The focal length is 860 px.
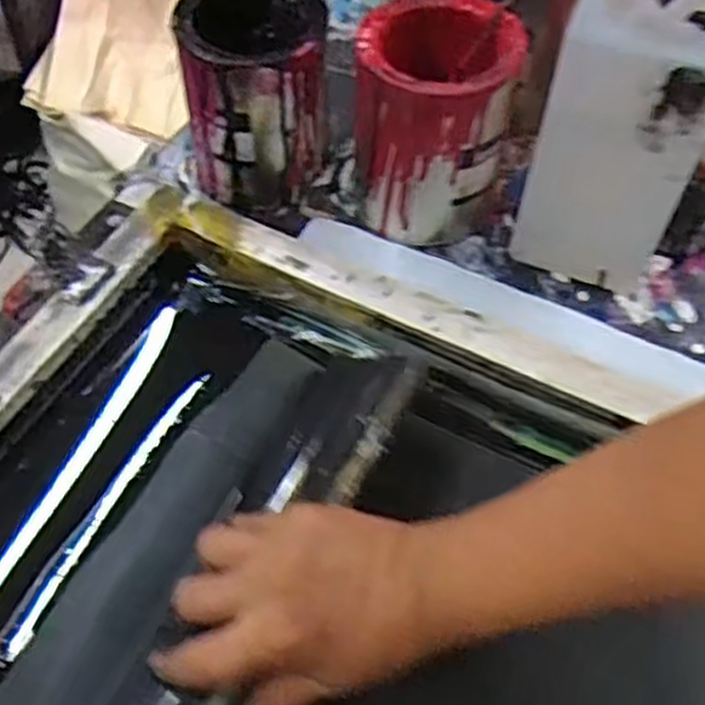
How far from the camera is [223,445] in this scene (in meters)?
0.554

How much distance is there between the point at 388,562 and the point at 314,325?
237 mm

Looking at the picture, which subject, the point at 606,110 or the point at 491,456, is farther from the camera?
the point at 491,456

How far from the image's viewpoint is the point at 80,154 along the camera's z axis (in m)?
1.630

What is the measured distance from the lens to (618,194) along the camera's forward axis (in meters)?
0.546

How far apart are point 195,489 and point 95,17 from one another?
1425 millimetres

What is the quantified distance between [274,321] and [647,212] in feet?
0.880

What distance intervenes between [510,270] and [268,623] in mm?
333

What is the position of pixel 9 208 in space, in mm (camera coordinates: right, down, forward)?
(-729, -305, 1810)

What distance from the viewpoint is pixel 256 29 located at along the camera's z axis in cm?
60.6

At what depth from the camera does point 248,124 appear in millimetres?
610

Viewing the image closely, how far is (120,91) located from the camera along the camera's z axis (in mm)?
1602

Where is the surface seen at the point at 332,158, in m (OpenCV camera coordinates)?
(-0.017, -0.163, 0.716)

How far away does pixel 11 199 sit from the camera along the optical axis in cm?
182.5

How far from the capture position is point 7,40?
5.701ft

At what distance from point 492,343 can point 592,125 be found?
0.480 feet

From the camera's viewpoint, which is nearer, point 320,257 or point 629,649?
point 629,649

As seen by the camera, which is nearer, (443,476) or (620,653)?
(620,653)

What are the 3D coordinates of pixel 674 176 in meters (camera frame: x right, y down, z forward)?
(0.195, -0.107, 0.523)

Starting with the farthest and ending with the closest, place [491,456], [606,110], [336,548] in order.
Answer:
[491,456]
[606,110]
[336,548]

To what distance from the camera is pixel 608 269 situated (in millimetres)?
609

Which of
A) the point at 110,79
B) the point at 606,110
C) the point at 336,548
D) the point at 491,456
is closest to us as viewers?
the point at 336,548
